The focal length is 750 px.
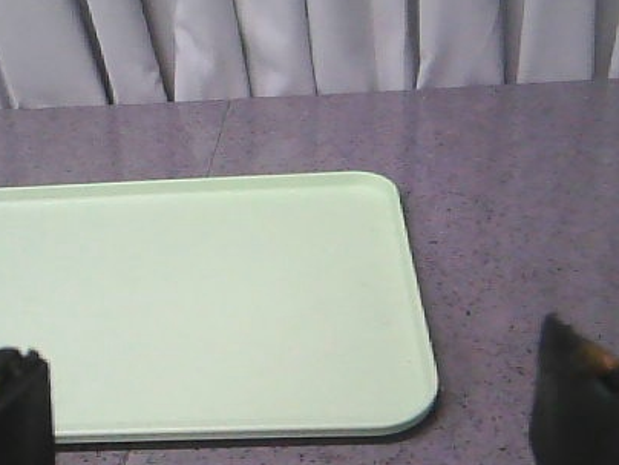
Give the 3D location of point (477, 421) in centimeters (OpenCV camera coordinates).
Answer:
(8.5, 9.5, 39.7)

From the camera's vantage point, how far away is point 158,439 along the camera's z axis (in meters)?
0.391

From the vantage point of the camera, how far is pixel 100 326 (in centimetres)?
46.5

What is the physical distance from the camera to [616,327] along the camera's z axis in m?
0.453

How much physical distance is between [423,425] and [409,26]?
1.576 ft

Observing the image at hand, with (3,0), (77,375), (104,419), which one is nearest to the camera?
(104,419)

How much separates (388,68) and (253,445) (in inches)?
19.46

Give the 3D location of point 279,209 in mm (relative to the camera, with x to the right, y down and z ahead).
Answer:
(-23, -18, 576)

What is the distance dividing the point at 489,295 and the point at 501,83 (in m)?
0.366

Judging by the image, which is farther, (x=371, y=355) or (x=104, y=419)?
(x=371, y=355)

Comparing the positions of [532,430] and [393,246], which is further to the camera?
[393,246]

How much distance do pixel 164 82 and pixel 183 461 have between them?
509mm

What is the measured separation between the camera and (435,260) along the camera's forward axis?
0.518 metres

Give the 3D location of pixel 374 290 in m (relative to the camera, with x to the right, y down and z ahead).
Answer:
(0.041, 0.037, 0.487)

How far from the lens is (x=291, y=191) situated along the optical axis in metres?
0.602

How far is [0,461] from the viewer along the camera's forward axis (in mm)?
98

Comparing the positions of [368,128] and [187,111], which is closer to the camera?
[368,128]

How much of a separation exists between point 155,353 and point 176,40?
0.426 m

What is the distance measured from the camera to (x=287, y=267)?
51.1cm

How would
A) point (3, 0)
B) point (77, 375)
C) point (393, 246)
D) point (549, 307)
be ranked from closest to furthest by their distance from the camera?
1. point (77, 375)
2. point (549, 307)
3. point (393, 246)
4. point (3, 0)

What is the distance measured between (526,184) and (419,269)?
146 mm

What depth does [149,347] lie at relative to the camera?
44.7 cm

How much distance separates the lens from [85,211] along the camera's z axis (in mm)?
592
